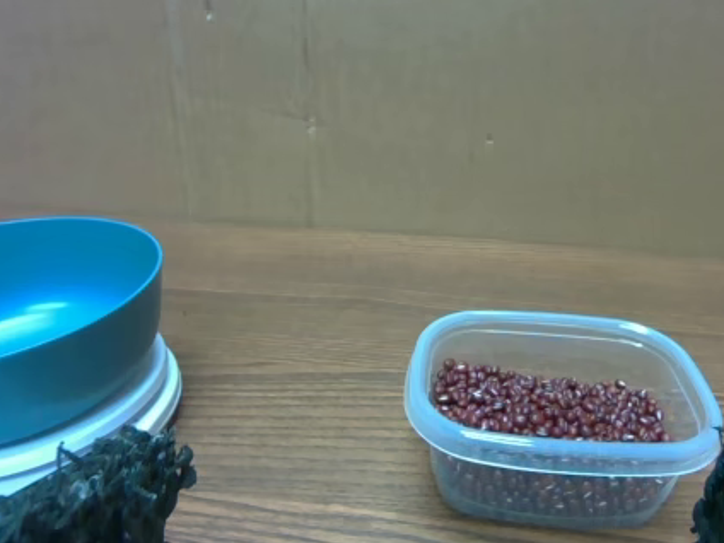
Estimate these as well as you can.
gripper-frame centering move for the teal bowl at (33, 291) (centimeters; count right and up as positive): -28, -10
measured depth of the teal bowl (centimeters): 36
